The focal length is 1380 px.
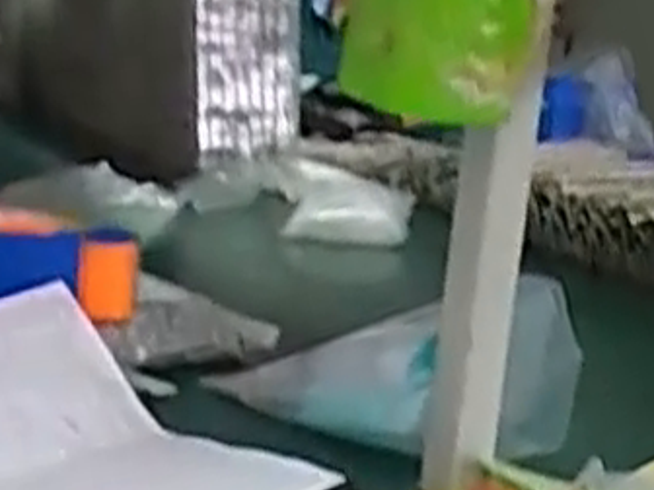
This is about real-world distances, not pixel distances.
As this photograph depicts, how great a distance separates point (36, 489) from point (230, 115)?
1.080 m

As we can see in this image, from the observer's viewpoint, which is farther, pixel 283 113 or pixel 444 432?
pixel 283 113

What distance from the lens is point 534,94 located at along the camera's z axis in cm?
74.2

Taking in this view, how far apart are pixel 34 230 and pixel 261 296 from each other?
1.571 feet

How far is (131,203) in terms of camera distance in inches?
63.57

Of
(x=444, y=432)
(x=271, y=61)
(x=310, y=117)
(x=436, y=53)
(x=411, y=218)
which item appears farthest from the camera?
(x=310, y=117)

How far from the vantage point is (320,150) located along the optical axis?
7.124 feet

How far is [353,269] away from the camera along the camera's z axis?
146.2cm

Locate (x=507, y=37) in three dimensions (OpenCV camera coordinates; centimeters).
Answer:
(9.4, -10.8, 70.8)

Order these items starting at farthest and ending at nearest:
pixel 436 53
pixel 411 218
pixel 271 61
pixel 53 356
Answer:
1. pixel 271 61
2. pixel 411 218
3. pixel 53 356
4. pixel 436 53

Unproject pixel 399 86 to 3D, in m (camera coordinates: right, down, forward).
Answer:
(0.038, -0.083, 0.714)

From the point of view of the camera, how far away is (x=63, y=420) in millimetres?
885

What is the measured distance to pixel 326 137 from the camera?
2196 millimetres

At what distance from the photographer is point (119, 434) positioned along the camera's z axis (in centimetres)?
88.6

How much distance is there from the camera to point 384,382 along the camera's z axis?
850mm

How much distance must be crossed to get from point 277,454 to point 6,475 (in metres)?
0.164

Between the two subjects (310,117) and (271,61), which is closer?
(271,61)

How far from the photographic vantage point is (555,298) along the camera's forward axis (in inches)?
34.30

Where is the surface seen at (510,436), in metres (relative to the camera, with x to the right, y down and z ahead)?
(0.115, 0.120, 0.863)

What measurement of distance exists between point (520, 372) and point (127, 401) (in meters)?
0.257

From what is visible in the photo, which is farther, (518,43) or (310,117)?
(310,117)

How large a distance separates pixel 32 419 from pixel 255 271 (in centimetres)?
59.3

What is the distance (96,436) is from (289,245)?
0.616 meters
